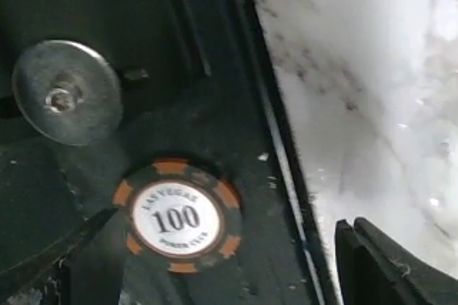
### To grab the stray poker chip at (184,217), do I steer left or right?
From what I can see, left.

